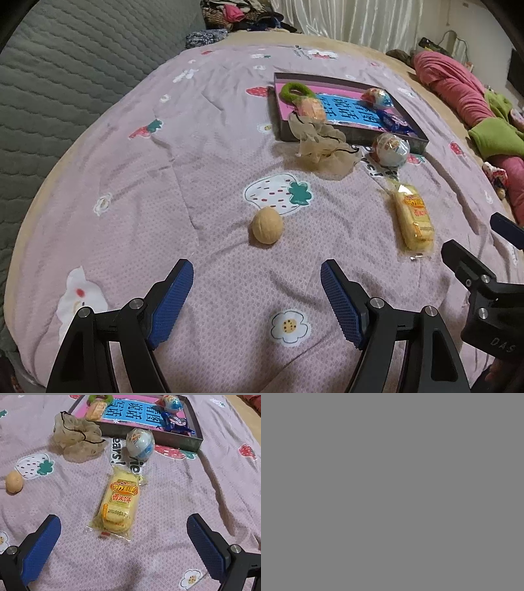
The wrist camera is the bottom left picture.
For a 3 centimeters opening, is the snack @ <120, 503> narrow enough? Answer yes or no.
No.

